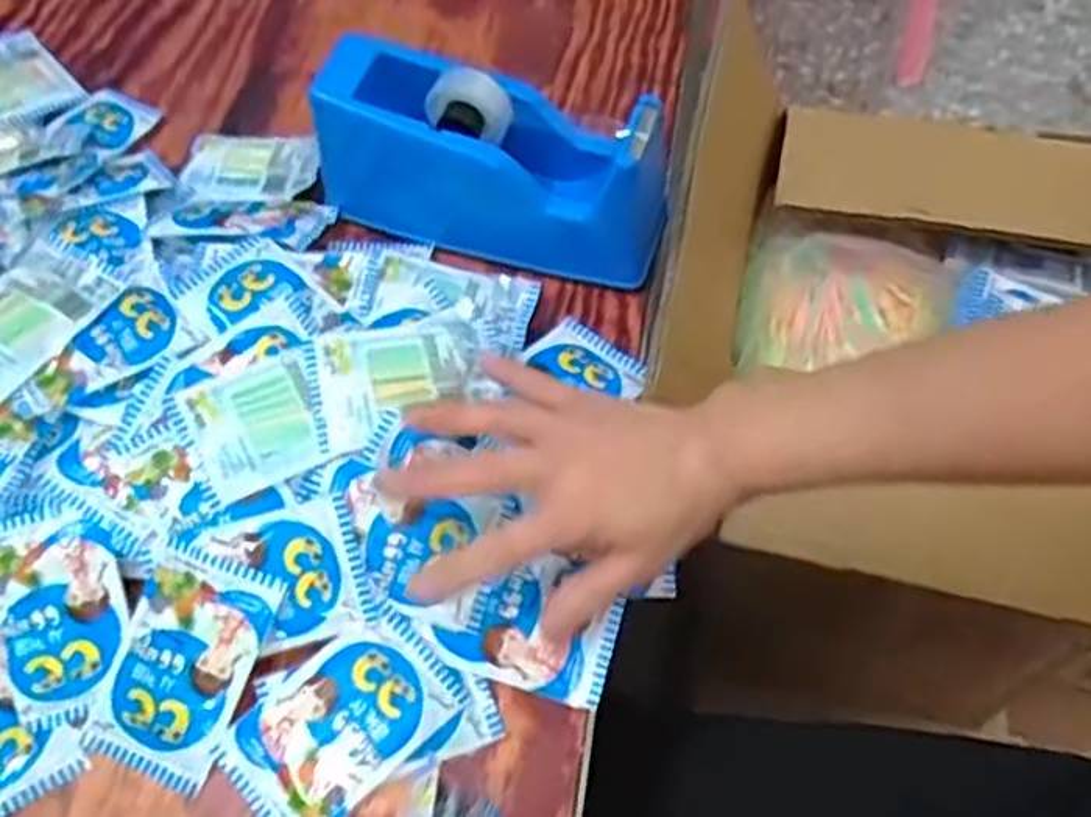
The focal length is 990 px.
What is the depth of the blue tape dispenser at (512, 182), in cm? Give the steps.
Edges: (314, 125), (665, 198)
Physical size ≈ 21.3 cm
Apparent size = √((665 − 314)² + (198 − 125)²) = 359 px
Depth = focal length × physical size / apparent size = 990 × 21.3 / 359 = 58.7 cm
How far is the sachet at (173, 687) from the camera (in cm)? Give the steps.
Edges: (231, 562), (140, 773)
Physical size ≈ 10.8 cm
Apparent size = √((231 − 140)² + (773 − 562)²) = 230 px
Depth = focal length × physical size / apparent size = 990 × 10.8 / 230 = 46.5 cm
